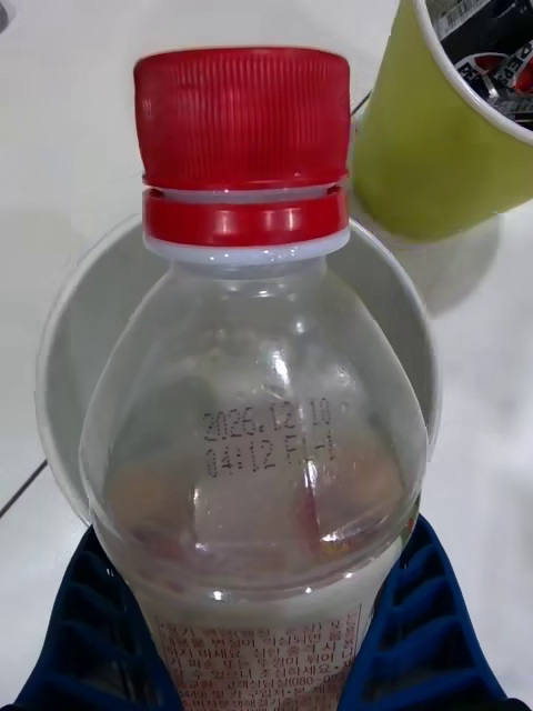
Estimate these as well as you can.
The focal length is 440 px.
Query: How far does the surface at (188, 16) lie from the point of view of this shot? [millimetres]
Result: About 467 mm from the camera.
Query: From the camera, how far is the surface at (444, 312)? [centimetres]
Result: Depth: 46.3 cm.
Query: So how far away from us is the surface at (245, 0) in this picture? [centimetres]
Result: 47.2 cm from the camera.
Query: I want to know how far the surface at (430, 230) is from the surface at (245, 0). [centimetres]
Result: ~32.4 cm
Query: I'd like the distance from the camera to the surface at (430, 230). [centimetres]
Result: About 43.2 cm.
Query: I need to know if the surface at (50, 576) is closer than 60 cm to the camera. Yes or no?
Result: yes
